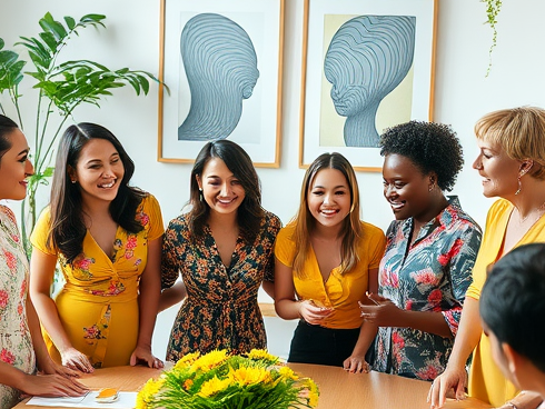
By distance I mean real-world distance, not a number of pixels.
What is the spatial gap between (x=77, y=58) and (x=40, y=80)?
0.40 m

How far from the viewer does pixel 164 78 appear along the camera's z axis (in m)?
5.30

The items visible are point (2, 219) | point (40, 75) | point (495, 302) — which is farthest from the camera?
point (40, 75)

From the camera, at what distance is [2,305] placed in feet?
8.80

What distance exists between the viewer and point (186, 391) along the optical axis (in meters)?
1.96

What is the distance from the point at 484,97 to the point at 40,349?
2875 mm

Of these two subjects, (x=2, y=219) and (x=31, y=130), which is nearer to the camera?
(x=2, y=219)

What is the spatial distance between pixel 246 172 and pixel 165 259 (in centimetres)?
42

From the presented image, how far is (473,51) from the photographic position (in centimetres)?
498

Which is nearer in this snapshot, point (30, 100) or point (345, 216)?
point (345, 216)

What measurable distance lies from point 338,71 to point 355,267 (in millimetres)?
2036

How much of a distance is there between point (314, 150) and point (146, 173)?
0.94 meters

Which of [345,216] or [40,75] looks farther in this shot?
[40,75]

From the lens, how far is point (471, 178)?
5016 mm

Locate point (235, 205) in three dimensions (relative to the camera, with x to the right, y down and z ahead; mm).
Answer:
(-123, 3, 3254)

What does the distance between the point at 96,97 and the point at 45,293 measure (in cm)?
215

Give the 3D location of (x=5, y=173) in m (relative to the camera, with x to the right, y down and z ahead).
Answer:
(-0.74, -0.08, 2.73)

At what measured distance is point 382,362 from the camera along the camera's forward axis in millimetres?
3291

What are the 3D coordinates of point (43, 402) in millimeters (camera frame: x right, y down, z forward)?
(-614, 533, 2607)

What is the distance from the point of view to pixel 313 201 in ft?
10.6

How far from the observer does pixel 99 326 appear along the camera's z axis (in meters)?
3.20

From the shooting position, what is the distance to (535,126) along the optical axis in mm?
2679

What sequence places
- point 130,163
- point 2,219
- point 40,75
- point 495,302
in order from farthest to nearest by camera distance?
point 40,75
point 130,163
point 2,219
point 495,302
